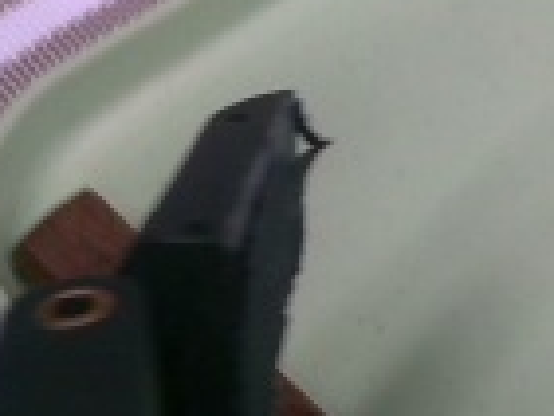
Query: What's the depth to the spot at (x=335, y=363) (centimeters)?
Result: 14.5 cm.
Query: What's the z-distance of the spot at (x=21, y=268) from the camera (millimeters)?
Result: 145 mm.
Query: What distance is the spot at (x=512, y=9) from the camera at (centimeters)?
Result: 18.2 cm.
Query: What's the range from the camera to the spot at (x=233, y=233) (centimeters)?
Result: 7.6 cm.
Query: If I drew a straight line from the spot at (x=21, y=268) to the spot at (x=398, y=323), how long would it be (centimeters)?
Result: 6.2 cm.
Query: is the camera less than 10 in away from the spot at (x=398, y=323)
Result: Yes.
